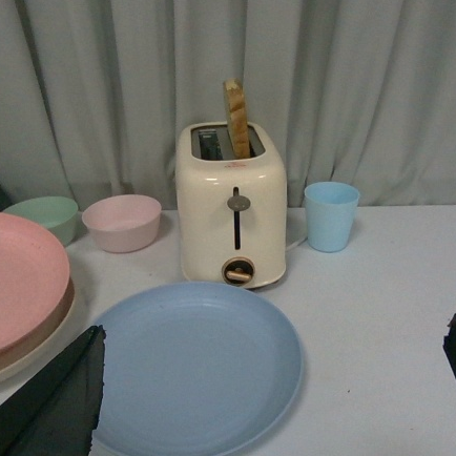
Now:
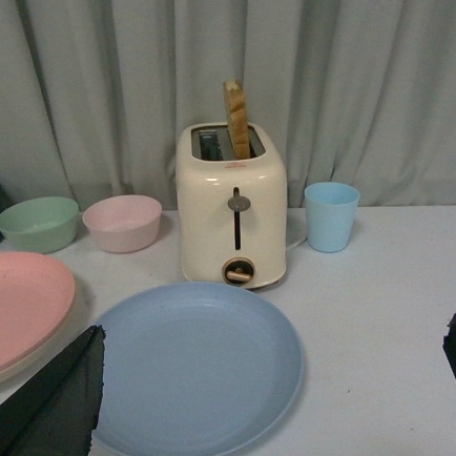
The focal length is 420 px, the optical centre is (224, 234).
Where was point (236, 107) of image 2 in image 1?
[236, 107]
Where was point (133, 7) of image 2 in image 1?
[133, 7]
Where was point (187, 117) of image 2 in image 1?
[187, 116]
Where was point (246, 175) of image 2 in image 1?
[246, 175]
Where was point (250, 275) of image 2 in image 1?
[250, 275]
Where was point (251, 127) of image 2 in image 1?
[251, 127]
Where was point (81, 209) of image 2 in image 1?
[80, 209]
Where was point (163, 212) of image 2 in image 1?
[162, 212]
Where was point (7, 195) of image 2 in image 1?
[7, 195]
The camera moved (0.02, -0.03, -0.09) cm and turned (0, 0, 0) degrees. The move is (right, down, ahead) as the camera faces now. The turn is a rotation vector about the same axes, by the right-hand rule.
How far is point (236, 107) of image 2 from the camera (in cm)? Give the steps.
In image 1: (236, 107)
Lens distortion: small
Without the rotation = (236, 107) rotated by (0, 0, 0) degrees = (236, 107)
Disparity in x = 236 - 236 = 0 px, too small to triangulate
Depth by eye ≈ 50.3 cm
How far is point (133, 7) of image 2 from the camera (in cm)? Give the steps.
In image 1: (133, 7)
Lens distortion: small
Without the rotation = (133, 7) rotated by (0, 0, 0) degrees = (133, 7)
Disparity in x = 133 - 133 = 0 px, too small to triangulate
Depth by eye ≈ 53.2 cm
